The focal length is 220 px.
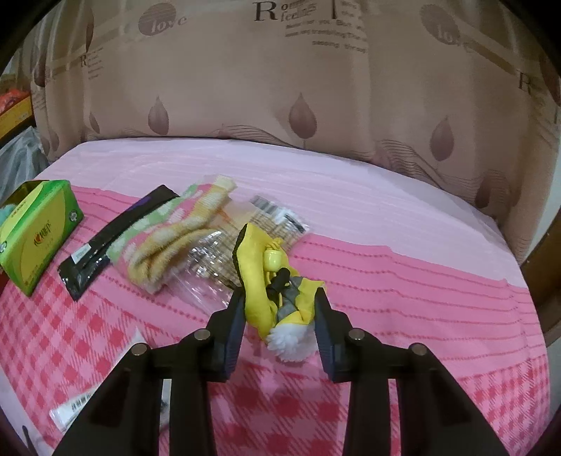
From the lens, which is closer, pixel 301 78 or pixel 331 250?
pixel 331 250

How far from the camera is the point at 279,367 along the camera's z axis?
0.128m

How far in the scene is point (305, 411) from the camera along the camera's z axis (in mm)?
106

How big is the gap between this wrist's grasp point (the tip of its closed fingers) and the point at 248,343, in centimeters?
4.5

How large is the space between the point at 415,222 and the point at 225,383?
29.5cm

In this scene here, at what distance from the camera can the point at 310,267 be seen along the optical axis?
0.193 metres

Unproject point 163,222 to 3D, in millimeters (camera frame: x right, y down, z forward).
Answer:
(-97, -13, 163)

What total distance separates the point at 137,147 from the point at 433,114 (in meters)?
0.591

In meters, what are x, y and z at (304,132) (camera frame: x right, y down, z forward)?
(0.044, -0.186, 0.350)

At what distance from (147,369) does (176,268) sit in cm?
11.3

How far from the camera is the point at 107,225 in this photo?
0.596 feet

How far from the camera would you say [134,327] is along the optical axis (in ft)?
0.421

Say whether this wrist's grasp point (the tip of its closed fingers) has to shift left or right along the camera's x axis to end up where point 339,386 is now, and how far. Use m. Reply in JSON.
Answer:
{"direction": "right", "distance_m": 0.040}

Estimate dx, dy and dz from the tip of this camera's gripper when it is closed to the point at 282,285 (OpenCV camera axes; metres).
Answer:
(0.001, -0.009, -0.006)

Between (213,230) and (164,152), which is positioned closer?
(213,230)

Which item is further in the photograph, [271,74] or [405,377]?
[271,74]

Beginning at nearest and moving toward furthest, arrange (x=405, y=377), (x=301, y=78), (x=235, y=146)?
(x=405, y=377), (x=301, y=78), (x=235, y=146)

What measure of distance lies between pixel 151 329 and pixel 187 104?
399 mm

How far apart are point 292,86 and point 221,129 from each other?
16.0 cm

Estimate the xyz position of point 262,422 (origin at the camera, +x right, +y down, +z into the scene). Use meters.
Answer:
(-0.011, 0.115, 0.099)

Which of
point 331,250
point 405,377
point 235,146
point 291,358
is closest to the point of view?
point 405,377

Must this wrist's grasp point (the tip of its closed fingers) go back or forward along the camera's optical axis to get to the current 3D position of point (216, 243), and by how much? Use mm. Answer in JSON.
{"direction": "forward", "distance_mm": 45}

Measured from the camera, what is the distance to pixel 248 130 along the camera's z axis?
365 millimetres

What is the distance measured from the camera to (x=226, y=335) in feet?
0.262

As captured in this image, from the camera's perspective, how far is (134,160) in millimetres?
318

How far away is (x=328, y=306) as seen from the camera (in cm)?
10.2

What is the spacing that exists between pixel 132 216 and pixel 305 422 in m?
0.246
